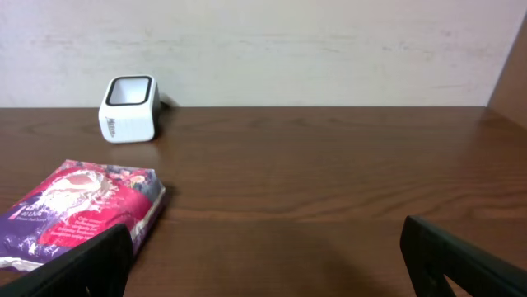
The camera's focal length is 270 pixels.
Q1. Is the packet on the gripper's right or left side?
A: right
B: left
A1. B

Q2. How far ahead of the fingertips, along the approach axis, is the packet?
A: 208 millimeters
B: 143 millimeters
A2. B

